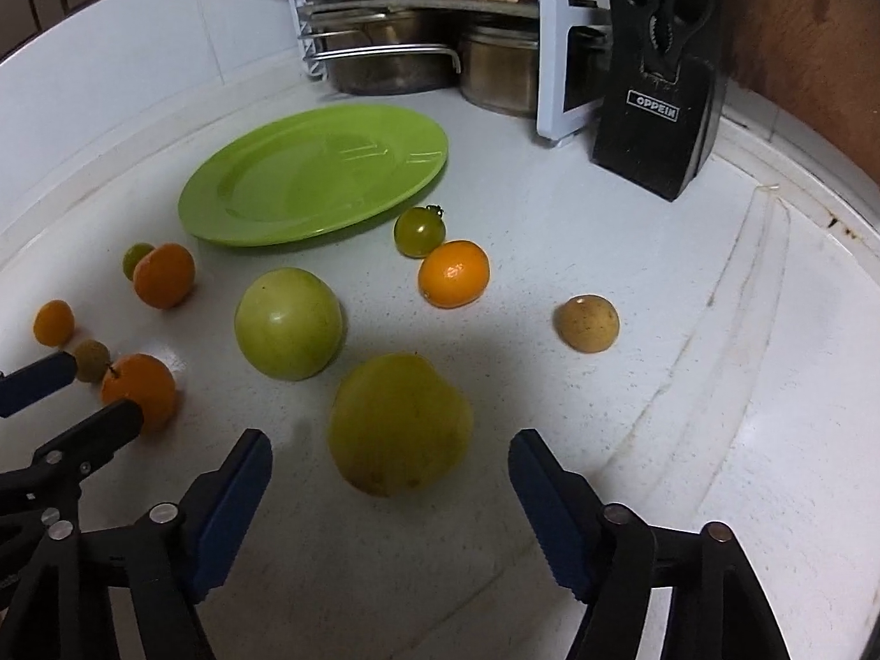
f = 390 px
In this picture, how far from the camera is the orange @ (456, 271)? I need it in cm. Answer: Approx. 17.7 centimeters
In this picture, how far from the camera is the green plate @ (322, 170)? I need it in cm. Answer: Approx. 29.5 centimeters
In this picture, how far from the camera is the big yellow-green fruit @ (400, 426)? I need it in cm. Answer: Approx. 11.3 centimeters
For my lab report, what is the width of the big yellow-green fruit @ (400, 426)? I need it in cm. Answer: Approx. 4.5 centimeters
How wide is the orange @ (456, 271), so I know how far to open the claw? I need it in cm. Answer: Approx. 3.5 centimeters
